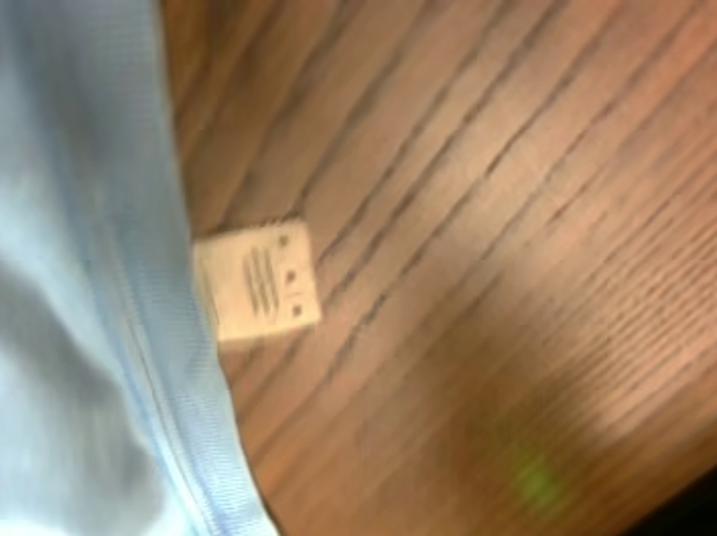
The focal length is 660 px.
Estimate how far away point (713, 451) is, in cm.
19.9
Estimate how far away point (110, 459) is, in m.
0.164
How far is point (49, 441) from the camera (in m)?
0.155
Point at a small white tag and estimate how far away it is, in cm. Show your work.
Pixel: (256, 283)
Edges: (203, 295), (313, 274)
Span in the image = sqrt((313 - 203)**2 + (295 - 274)**2) = 112 px
Real span ~ 2.4 cm
Distance from the camera = focal length * real span / span in the image = 660 * 2.4 / 112 = 14.1 cm
